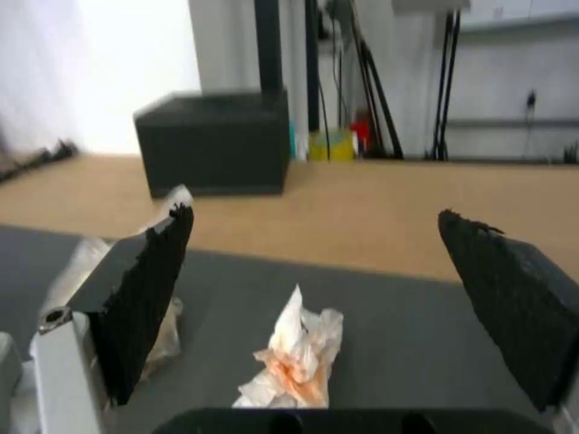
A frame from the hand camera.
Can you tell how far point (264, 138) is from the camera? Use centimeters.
37.5 centimeters

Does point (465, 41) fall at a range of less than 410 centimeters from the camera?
Yep

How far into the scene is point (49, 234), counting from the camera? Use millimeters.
384 millimeters

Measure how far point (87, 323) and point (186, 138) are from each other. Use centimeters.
34.9 centimeters

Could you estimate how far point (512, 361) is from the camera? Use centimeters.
8.6 centimeters

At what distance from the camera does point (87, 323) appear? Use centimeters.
7.0 centimeters

